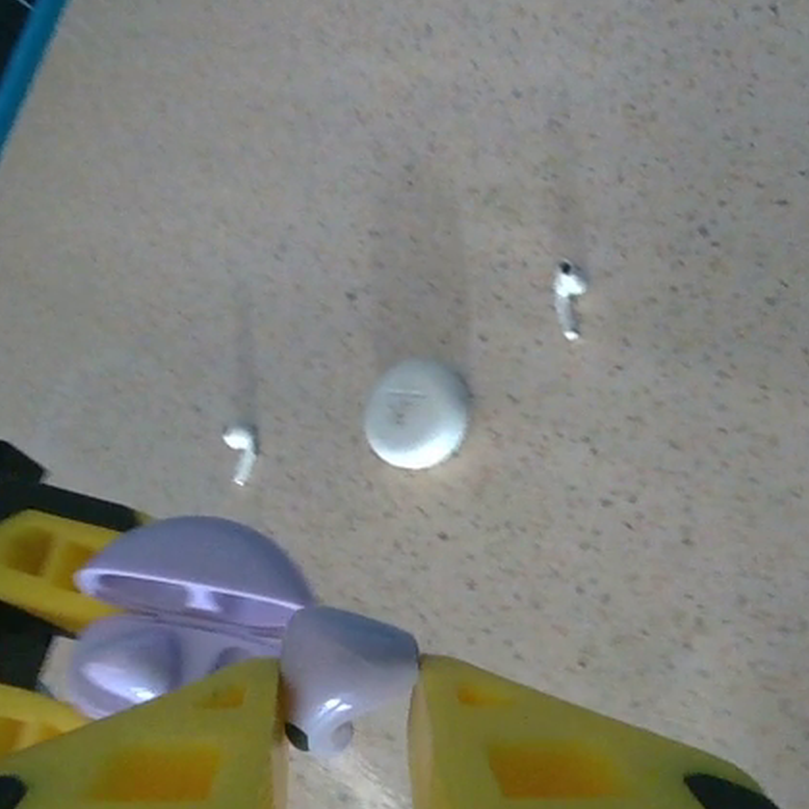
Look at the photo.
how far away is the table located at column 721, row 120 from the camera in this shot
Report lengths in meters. Approximately 0.302m
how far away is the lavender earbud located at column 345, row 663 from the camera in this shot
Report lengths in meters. Approximately 0.082m
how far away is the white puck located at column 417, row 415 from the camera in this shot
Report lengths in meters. Approximately 0.326m
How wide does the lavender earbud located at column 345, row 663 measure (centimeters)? Approximately 1.3cm
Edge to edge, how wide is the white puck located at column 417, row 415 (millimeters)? Approximately 46mm
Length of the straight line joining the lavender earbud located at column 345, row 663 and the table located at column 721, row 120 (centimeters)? Approximately 30.6cm
